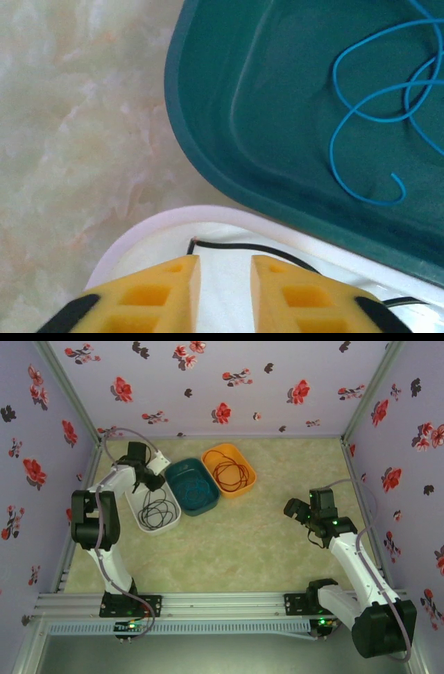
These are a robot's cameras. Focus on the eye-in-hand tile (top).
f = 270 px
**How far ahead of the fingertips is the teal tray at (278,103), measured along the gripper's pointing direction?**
~82 millimetres

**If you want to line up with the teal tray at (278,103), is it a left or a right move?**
Right

